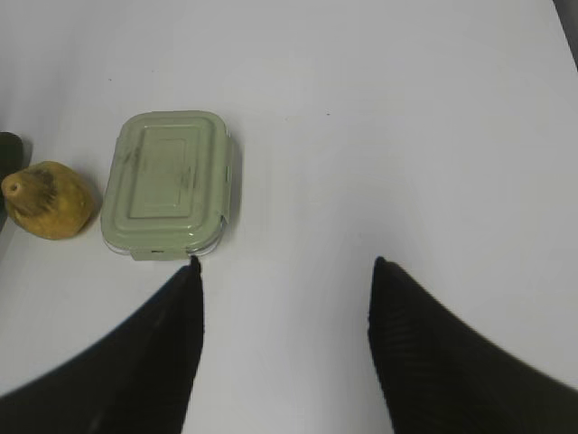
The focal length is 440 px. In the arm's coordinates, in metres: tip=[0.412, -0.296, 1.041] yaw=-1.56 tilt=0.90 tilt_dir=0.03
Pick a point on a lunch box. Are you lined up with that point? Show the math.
Lunch box: pixel (170, 184)
Going straight down, the gripper lands at: (290, 383)
Error right in the picture ≈ -0.101 m
Error up in the picture ≈ 0.156 m
Picture right, in the arm's axes = (cos(yaw), sin(yaw)) = (cos(-1.56), sin(-1.56)) = (0.011, -1.000)
Picture up, in the arm's axes = (-sin(yaw), cos(yaw)) = (1.000, 0.011)
Move = error right * picture right + error up * picture up = -0.101 * (0.011, -1.000) + 0.156 * (1.000, 0.011) = (0.155, 0.103) m
Goal = tip + move = (0.412, -0.296) + (0.155, 0.103) = (0.567, -0.193) m
Length of the move = sqrt(0.155^2 + 0.103^2) = 0.186 m
Lined up (within 0.02 m)? 0.186 >= 0.02, so no
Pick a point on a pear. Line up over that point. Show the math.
Pear: pixel (48, 199)
Going straight down, the gripper lands at: (290, 383)
Error right in the picture ≈ -0.202 m
Error up in the picture ≈ 0.144 m
Picture right, in the arm's axes = (cos(yaw), sin(yaw)) = (cos(-1.56), sin(-1.56)) = (0.011, -1.000)
Picture up, in the arm's axes = (-sin(yaw), cos(yaw)) = (1.000, 0.011)
Move = error right * picture right + error up * picture up = -0.202 * (0.011, -1.000) + 0.144 * (1.000, 0.011) = (0.142, 0.204) m
Goal = tip + move = (0.412, -0.296) + (0.142, 0.204) = (0.554, -0.092) m
Length of the move = sqrt(0.142^2 + 0.204^2) = 0.249 m
Lined up before the move (within 0.02 m)? 0.249 >= 0.02, so no
